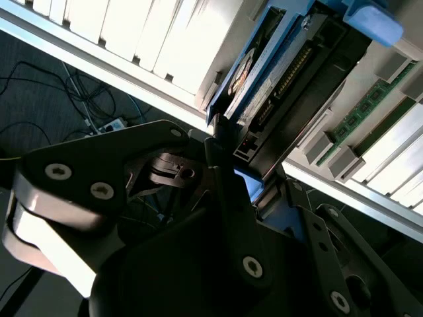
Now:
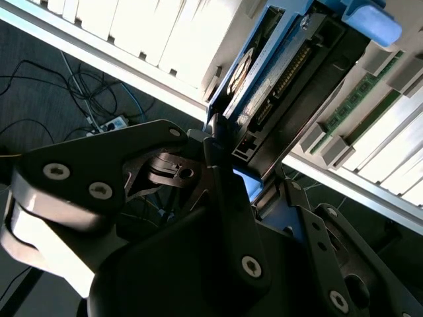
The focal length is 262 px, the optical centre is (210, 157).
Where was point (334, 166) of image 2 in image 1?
[341, 178]
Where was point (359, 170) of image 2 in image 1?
[368, 181]
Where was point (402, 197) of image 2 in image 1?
[413, 210]
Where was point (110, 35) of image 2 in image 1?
[100, 38]
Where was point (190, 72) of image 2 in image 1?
[188, 77]
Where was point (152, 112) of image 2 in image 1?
[150, 115]
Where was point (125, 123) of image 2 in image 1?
[124, 125]
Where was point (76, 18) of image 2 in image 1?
[65, 20]
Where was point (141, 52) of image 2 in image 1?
[135, 56]
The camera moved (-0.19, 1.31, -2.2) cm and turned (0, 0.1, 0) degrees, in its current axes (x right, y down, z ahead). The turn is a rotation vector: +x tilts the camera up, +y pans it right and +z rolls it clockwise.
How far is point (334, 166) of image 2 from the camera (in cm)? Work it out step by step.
In image 1: (341, 178)
Lens distortion: small
Corrected for the turn = (341, 178) rotated by (0, -0.1, 0) degrees = (340, 178)
Disparity in y = 178 - 166 = 12 px
Pixels from centre = 178 - 157 = 21 px
Depth = (focal length · move down - pixels from centre · move ahead) / disparity = (262 · 1.31 - 21 · (-2.2)) / 12 = (343.22 - (-46.2)) / 12 = 389.42 / 12 = 32.5 cm
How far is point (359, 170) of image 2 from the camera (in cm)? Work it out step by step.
In image 1: (368, 181)
Lens distortion: small
Corrected for the turn = (368, 181) rotated by (0, -0.1, 0) degrees = (367, 181)
Disparity in y = 181 - 170 = 11 px
Pixels from centre = 181 - 157 = 24 px
Depth = (focal length · move down - pixels from centre · move ahead) / disparity = (262 · 1.31 - 24 · (-2.2)) / 11 = (343.22 - (-52.8)) / 11 = 396.02 / 11 = 36.0 cm
